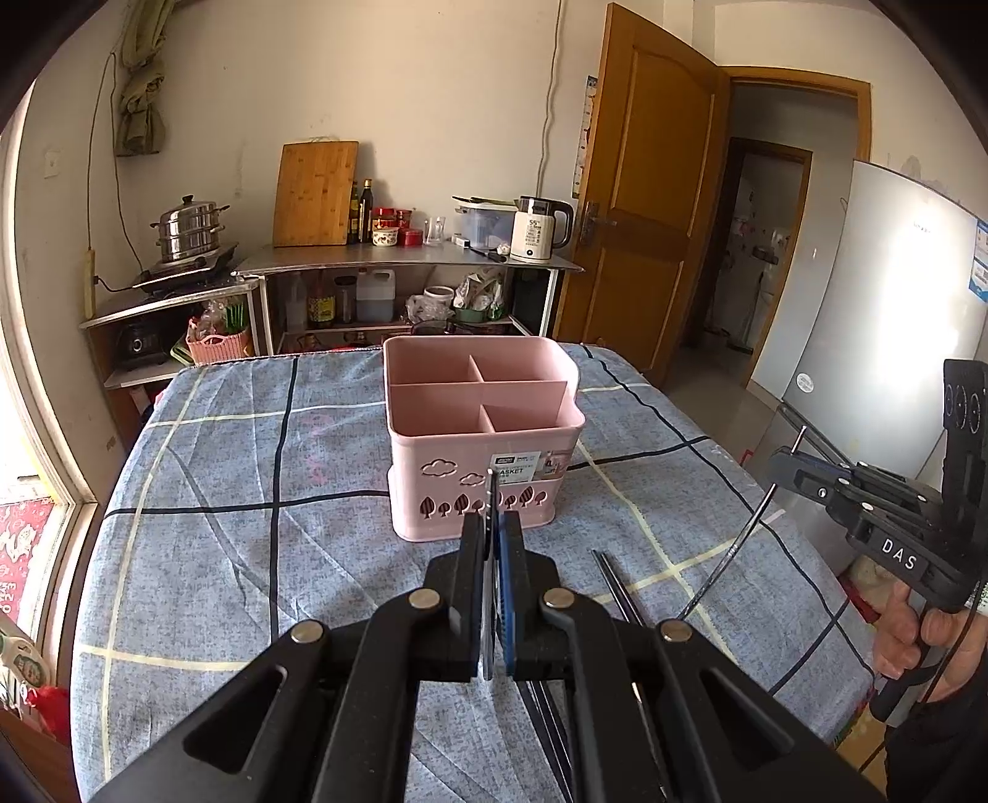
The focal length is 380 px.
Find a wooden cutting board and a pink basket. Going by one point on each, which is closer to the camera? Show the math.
Wooden cutting board: at (317, 171), depth ~ 111.0 cm
Pink basket: at (471, 405), depth ~ 29.5 cm
Compare the depths: 29.5 < 111.0
Closer: pink basket
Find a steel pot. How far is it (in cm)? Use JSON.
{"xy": [190, 230], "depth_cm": 83.3}
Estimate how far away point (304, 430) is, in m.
0.395
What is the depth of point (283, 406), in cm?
43.0
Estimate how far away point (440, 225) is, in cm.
135.7
